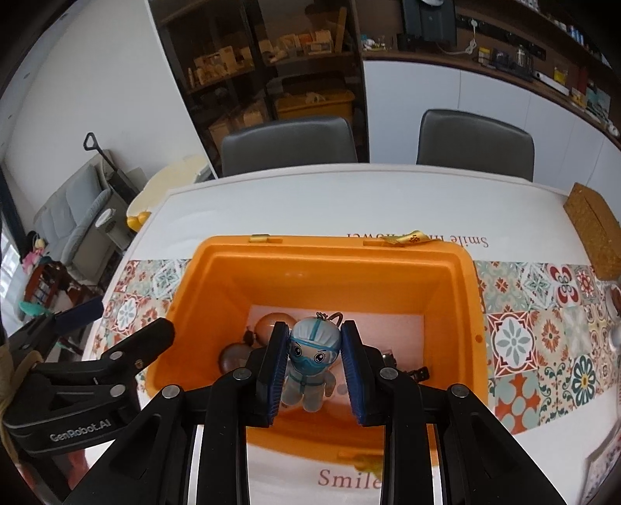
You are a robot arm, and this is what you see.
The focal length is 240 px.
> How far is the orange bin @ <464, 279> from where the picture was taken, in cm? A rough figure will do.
Somewhere near 18 centimetres.
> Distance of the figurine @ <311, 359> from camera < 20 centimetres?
Yes
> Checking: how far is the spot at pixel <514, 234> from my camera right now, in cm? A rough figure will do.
Approximately 36 centimetres.
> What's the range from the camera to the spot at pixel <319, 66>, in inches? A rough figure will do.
41 inches, roughly.
